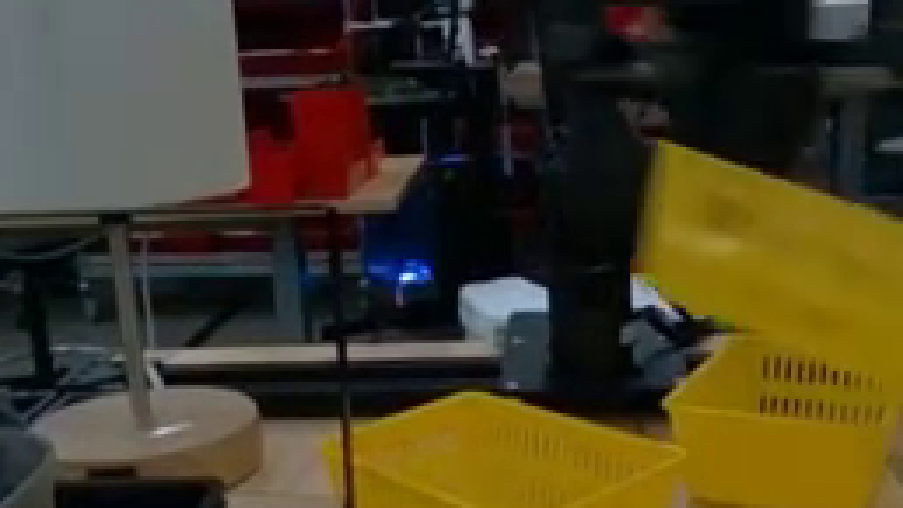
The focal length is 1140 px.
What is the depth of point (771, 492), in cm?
61.1
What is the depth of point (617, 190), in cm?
70.2
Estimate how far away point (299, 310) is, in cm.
299.8
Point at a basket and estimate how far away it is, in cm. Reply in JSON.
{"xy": [785, 422], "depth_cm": 59.4}
